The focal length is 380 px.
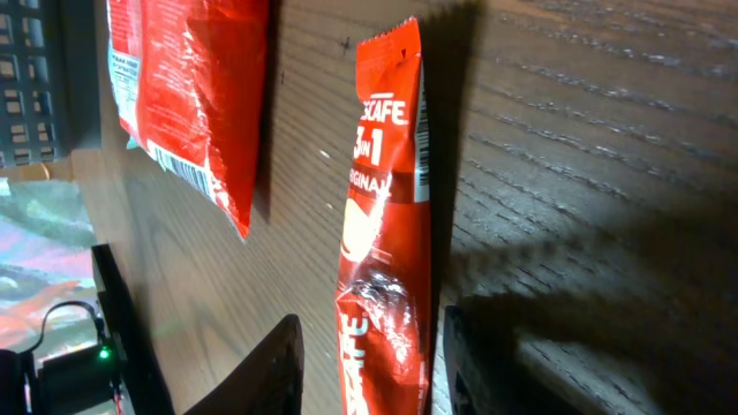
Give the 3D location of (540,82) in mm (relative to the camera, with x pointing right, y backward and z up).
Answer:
(34, -73, 24)

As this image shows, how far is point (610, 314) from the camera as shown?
6.9 cm

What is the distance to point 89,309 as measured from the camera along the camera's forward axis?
1.554 ft

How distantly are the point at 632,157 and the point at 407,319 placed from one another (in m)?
0.058

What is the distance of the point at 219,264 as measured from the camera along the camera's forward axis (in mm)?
215

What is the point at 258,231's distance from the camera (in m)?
0.172

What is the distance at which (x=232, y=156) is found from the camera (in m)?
0.147

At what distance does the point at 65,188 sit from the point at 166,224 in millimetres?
677

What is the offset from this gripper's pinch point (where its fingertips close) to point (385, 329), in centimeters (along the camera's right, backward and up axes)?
(0.5, 0.1, 0.4)

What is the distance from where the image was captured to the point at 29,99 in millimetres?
400

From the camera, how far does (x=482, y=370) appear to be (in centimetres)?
6.4

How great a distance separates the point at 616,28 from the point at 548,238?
0.039 meters

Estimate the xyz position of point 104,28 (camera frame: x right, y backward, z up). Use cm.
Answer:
(-26.2, -37.1, 17.8)

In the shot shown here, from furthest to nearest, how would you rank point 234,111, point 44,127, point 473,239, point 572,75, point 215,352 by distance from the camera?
point 44,127 > point 215,352 > point 234,111 > point 473,239 > point 572,75

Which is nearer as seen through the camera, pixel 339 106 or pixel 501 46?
pixel 501 46

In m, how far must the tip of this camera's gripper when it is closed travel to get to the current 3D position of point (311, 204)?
0.058

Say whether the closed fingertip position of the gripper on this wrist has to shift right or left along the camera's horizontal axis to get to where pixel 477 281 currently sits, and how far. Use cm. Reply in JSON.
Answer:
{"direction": "right", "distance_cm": 2.7}

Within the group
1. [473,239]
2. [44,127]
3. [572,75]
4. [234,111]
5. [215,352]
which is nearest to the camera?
[572,75]

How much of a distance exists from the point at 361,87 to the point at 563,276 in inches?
2.60

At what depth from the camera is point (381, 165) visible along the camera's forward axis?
0.086m

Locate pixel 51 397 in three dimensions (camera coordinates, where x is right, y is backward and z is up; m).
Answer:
(-0.318, -0.376, -0.194)

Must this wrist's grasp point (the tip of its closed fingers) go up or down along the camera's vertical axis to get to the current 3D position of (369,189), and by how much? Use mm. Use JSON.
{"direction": "up", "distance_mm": 39}

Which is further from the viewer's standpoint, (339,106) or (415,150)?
(339,106)

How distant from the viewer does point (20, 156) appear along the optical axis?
1.398 ft

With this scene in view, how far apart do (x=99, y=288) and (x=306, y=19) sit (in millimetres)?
538

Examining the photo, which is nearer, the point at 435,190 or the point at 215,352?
the point at 435,190

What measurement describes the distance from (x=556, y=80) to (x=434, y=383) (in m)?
0.081
